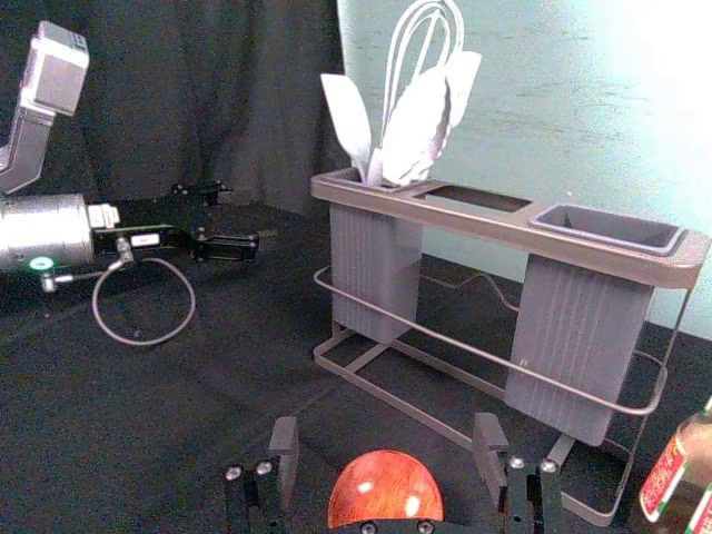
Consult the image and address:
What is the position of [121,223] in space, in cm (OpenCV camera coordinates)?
(-19.2, -3.7, 35.9)

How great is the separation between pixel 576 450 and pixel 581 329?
0.393 ft

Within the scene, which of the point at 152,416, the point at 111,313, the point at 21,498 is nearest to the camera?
the point at 21,498

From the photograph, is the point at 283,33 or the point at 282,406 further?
the point at 283,33

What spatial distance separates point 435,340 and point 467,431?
113 millimetres

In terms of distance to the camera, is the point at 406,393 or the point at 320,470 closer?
the point at 320,470

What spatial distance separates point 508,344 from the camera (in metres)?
0.411

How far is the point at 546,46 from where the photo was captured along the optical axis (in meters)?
0.683

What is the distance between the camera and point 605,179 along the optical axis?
2.273 feet

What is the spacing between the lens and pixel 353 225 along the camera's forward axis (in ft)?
1.031

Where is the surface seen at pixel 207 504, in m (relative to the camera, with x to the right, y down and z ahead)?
(-0.088, 0.142, 0.260)

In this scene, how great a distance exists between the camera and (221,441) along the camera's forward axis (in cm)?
30.3

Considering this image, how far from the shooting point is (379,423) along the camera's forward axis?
0.319 m

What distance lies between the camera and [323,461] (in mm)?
289

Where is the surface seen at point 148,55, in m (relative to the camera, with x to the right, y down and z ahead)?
(-0.343, -0.353, 0.720)

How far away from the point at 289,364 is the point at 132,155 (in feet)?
1.897

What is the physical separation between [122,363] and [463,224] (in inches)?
12.40

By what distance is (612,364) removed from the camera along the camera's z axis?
22.1 centimetres

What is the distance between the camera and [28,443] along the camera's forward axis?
303 millimetres

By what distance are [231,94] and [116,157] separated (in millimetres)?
244

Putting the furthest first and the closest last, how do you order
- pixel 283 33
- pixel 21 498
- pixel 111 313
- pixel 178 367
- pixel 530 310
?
pixel 283 33, pixel 111 313, pixel 178 367, pixel 21 498, pixel 530 310

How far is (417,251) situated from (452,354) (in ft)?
0.393

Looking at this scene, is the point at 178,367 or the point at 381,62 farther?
the point at 381,62
